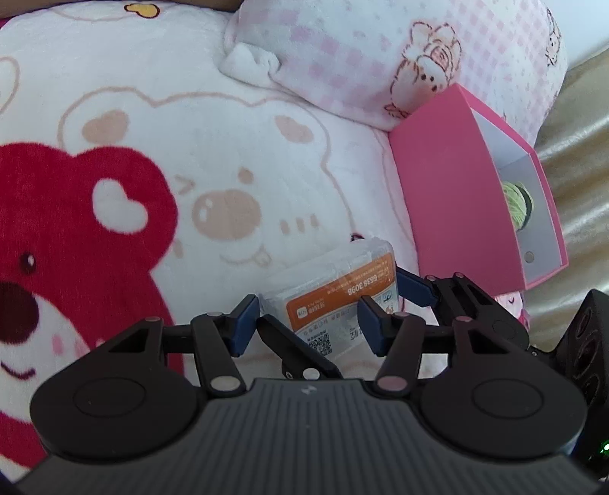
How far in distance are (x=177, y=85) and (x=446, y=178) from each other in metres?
0.246

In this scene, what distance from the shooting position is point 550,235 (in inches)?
13.21

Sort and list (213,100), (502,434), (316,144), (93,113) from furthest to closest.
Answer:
(316,144) > (213,100) > (93,113) > (502,434)

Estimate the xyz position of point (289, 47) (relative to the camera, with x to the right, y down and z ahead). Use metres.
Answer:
(-0.014, -0.157, 0.202)

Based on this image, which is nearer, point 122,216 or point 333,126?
point 122,216

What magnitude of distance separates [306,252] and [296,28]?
18.5 centimetres

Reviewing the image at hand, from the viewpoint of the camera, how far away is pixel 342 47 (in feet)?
0.682

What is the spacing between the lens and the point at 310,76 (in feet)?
0.739

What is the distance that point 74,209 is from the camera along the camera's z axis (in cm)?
12.7

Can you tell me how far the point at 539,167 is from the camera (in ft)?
1.148

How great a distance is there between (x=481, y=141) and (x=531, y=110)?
1.154ft

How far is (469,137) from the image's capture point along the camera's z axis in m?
0.213

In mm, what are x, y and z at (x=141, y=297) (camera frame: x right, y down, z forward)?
(-94, 36, 140)

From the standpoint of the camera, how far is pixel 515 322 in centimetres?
13.9

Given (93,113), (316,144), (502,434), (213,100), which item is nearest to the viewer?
(502,434)

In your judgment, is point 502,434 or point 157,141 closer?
point 502,434

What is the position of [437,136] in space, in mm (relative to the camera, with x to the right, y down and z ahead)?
(127, -96, 246)

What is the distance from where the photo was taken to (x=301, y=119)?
9.51 inches

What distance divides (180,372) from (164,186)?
0.376ft

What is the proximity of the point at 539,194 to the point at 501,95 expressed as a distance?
17.3cm

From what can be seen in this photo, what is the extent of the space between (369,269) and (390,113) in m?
0.211

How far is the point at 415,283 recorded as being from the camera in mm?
177

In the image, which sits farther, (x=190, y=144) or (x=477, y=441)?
(x=190, y=144)
